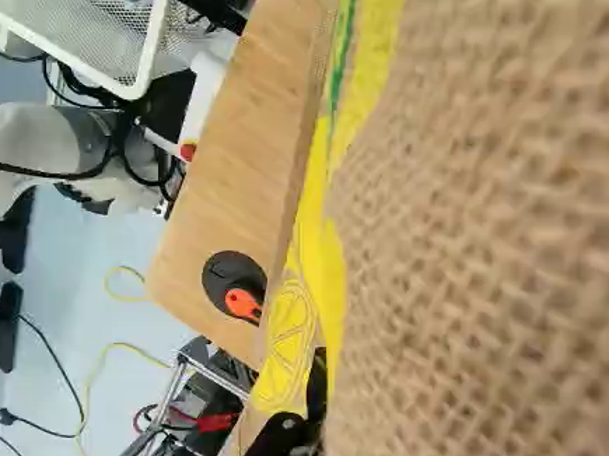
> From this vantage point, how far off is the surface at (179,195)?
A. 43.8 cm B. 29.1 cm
A.
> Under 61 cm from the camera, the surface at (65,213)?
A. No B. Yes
A.
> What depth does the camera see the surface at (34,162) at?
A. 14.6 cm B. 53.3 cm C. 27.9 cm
B.
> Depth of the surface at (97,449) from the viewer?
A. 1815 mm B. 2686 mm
A.
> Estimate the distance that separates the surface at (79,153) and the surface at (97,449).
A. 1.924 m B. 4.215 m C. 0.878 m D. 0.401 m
A.
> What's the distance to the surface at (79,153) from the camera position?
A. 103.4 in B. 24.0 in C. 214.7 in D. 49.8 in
B.
